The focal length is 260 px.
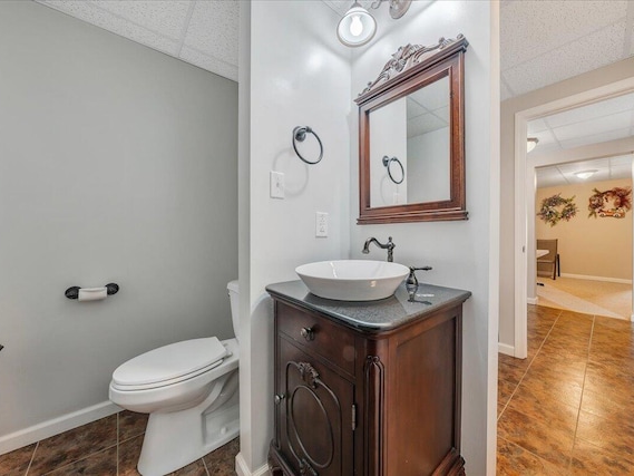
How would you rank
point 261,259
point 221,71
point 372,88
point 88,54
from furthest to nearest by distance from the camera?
point 221,71
point 88,54
point 372,88
point 261,259

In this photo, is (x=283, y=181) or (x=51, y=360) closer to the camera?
(x=283, y=181)

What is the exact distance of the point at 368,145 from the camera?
54.5 inches

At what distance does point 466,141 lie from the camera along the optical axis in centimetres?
100

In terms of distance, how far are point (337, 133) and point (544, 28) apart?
56.6 inches

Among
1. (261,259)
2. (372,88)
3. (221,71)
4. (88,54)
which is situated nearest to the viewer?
(261,259)

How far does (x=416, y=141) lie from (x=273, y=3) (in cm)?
89

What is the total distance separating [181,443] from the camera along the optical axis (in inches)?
50.6

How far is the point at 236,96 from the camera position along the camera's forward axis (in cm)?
213

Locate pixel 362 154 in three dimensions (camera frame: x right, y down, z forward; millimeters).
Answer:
(252, -450, 1394)

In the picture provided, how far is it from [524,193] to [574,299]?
3277mm

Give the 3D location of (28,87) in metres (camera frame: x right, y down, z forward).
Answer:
(-1.50, -0.79, 1.45)

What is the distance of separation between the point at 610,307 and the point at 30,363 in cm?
597

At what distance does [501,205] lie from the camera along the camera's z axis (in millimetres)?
2204

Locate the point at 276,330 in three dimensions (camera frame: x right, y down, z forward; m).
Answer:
(-0.16, 0.38, 1.09)

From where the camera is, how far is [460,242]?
39.3 inches

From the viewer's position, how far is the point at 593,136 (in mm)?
2896

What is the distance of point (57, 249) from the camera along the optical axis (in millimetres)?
1520

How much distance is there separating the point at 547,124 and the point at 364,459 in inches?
139

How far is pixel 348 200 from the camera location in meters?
1.49

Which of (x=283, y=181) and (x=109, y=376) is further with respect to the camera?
(x=109, y=376)

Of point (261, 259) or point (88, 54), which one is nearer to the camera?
point (261, 259)

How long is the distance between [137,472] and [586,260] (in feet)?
27.2
